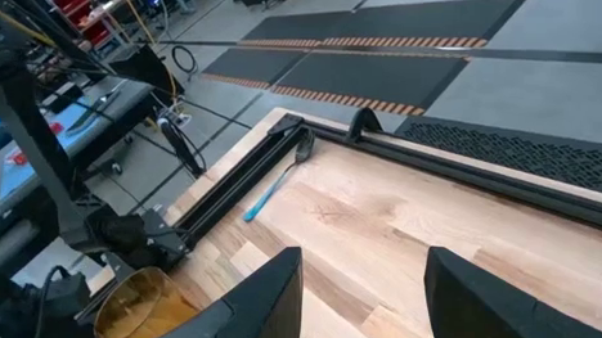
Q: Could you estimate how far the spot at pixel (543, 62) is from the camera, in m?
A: 2.094
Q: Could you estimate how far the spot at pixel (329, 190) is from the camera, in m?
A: 0.666
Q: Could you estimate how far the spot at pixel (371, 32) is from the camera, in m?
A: 3.497
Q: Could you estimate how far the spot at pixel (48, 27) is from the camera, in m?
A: 1.456
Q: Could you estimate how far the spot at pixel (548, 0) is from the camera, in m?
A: 2.491
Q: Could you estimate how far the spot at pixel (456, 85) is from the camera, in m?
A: 2.340
